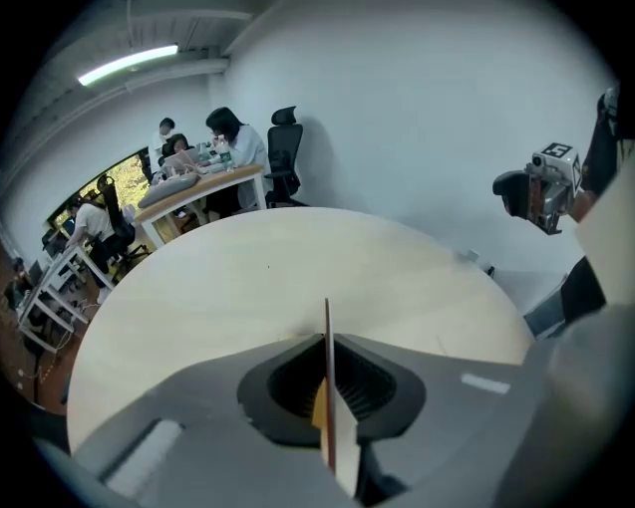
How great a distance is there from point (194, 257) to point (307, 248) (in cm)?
22.9

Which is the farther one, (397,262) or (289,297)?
(397,262)

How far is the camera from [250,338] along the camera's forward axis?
159 millimetres

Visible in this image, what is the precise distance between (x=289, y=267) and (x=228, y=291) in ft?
0.333

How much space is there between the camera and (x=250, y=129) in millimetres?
880

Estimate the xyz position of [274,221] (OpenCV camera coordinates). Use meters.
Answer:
(-0.101, -0.077, 0.348)

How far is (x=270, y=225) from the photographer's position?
0.335 m

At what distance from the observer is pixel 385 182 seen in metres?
1.096

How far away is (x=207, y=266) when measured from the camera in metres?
0.240

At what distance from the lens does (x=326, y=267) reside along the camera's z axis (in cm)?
24.4

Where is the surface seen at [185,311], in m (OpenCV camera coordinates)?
(-0.197, 0.083, 0.176)

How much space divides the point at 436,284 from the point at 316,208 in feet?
1.067

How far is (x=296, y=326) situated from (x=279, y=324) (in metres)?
0.022

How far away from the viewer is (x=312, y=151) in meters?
1.398

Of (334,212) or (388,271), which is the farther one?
(334,212)

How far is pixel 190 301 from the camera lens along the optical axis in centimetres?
18.9

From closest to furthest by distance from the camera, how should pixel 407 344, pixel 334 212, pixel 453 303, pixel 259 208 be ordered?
pixel 407 344, pixel 453 303, pixel 334 212, pixel 259 208

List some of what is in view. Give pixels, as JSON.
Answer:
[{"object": "stand", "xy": [328, 398]}]
